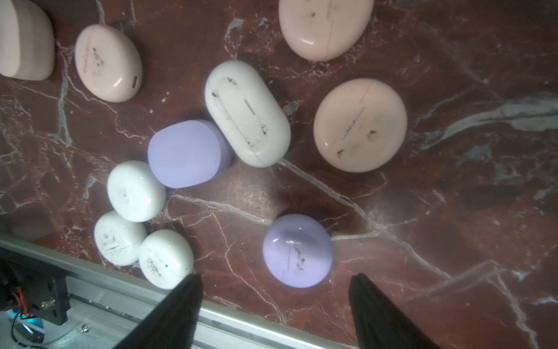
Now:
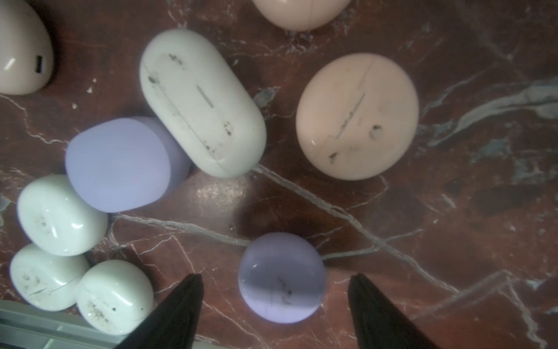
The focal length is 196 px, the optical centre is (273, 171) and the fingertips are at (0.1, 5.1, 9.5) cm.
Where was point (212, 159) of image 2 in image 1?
[251, 152]
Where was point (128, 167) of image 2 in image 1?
[191, 155]
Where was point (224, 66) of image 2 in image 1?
[264, 86]
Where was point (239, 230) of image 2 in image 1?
[265, 211]
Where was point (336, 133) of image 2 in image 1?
[342, 135]
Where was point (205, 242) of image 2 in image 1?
[237, 220]
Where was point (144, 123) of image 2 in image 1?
[205, 124]
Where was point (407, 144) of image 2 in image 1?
[398, 146]
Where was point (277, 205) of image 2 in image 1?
[297, 192]
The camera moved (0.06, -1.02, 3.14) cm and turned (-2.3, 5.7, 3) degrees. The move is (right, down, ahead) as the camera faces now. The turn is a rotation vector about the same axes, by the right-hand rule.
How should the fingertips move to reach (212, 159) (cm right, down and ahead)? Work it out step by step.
Match in image 1: (251, 152)
Lens distortion: small
Corrected for the turn = (251, 152) rotated by (2.3, -5.7, -3) degrees = (230, 145)
Parallax in x = 230 - 212 = 18 px
Pixels from centre = 230 - 273 = -43 px
Depth = (focal length * move right - pixels from centre * move ahead) / parallax = (196 * 0.06 - (-43) * 3.14) / 18 = (11.76 - (-135.02)) / 18 = 146.78 / 18 = 8.2 cm
Right of the camera = (x - centre x) * depth / focal length = (212 - 273) * 8.2 / 196 = -2.6 cm
Down from the camera = (y - centre y) * depth / focal length = (159 - 171) * 8.2 / 196 = -0.5 cm
Offset = (right, down, depth) - fingertips = (-2.6, -0.5, 8.2) - (0.1, 5.1, 9.5) = (-2.7, -5.6, -1.3) cm
Between the fingers? no
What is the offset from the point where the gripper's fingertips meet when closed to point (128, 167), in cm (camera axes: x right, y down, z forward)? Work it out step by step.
Match in image 1: (191, 155)
Lens distortion: small
Corrected for the turn = (191, 155) rotated by (2.3, -5.7, -3) degrees = (166, 151)
Parallax in x = 166 - 128 = 38 px
Pixels from centre = 166 - 273 = -107 px
Depth = (focal length * move right - pixels from centre * move ahead) / parallax = (196 * 0.06 - (-107) * 3.14) / 38 = (11.76 - (-335.98)) / 38 = 347.74 / 38 = 9.2 cm
Right of the camera = (x - centre x) * depth / focal length = (128 - 273) * 9.2 / 196 = -6.8 cm
Down from the camera = (y - centre y) * depth / focal length = (167 - 171) * 9.2 / 196 = -0.2 cm
Offset = (right, down, depth) - fingertips = (-6.8, -0.2, 9.2) - (0.1, 5.1, 9.5) = (-6.9, -5.3, -0.3) cm
Between the fingers? no
